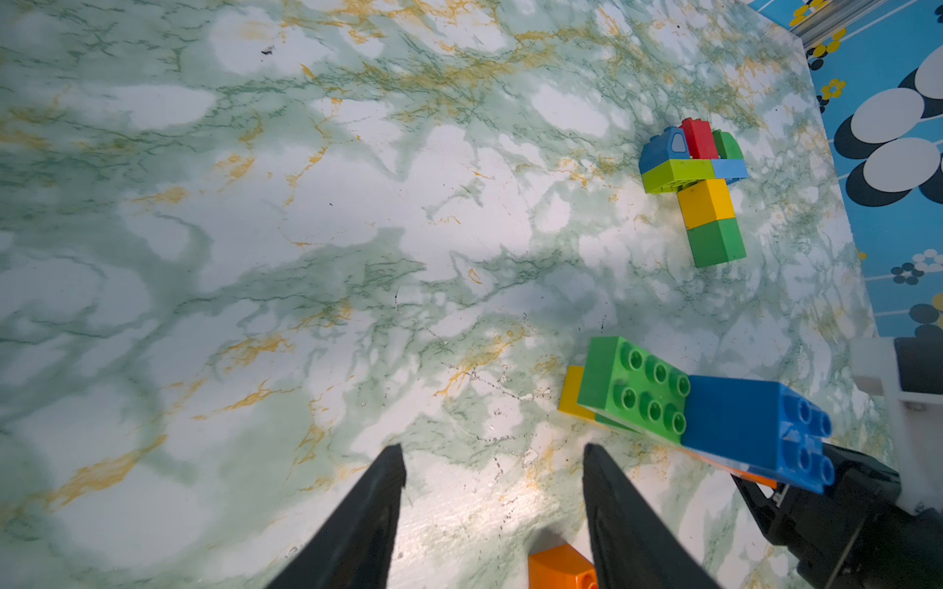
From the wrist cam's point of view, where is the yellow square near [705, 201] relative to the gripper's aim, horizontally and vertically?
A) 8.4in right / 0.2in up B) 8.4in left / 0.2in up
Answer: A
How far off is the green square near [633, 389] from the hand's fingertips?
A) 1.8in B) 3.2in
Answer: B
